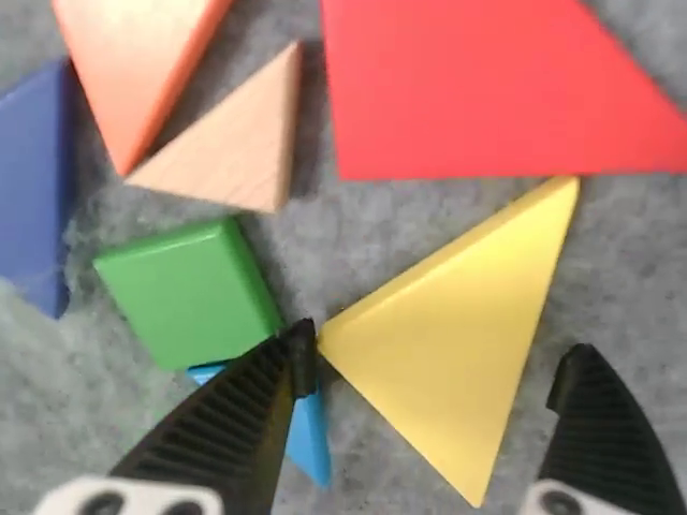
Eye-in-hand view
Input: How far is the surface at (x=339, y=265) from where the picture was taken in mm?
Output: Around 119 millimetres
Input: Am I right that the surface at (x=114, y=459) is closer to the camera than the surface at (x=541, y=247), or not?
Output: No
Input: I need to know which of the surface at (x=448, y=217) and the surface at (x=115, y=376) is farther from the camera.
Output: The surface at (x=115, y=376)
